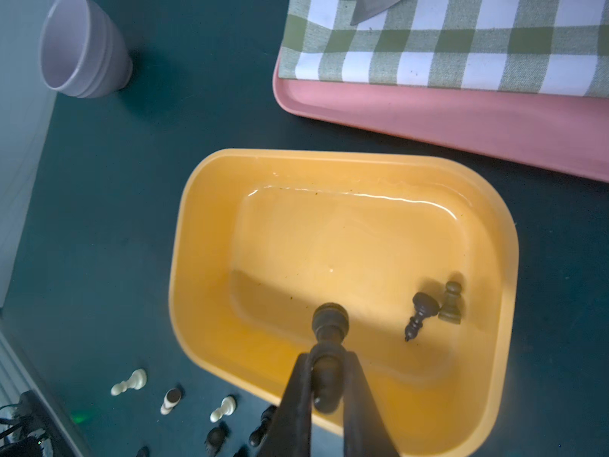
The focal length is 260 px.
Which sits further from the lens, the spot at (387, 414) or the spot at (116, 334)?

The spot at (116, 334).

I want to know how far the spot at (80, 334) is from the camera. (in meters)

0.407 m.

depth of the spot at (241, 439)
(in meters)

0.273 m.

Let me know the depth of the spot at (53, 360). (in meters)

0.439 m.

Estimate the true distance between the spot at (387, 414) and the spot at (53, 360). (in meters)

0.537 m.

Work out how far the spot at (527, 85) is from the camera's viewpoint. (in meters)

0.161 m.

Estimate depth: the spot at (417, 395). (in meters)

0.185 m.

